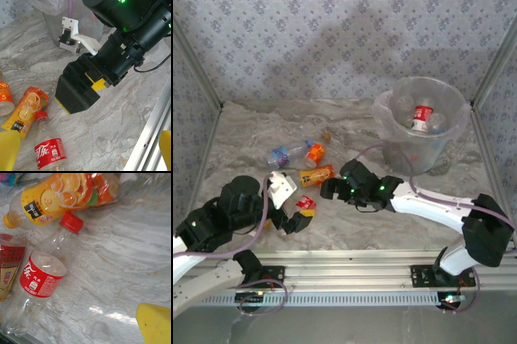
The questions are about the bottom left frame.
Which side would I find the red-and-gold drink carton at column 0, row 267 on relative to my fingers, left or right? left
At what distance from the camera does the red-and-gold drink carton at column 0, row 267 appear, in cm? 25.9
